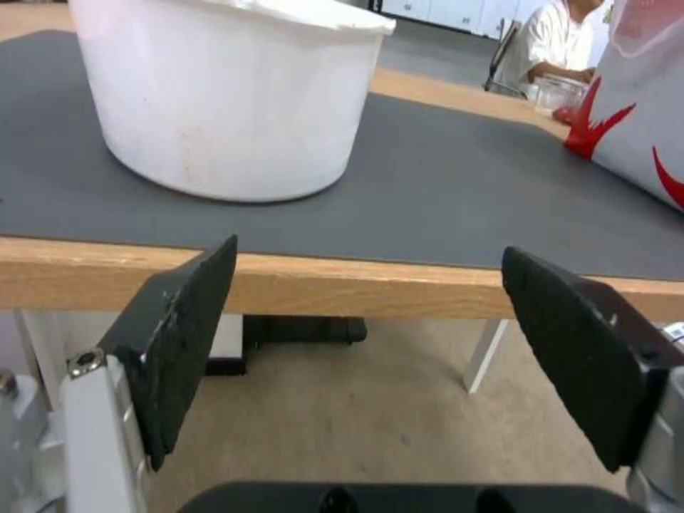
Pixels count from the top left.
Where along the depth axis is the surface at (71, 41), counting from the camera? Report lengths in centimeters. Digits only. 42.6
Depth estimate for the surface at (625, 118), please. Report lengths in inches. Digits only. 18.0
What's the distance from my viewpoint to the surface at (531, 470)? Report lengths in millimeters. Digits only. 1082
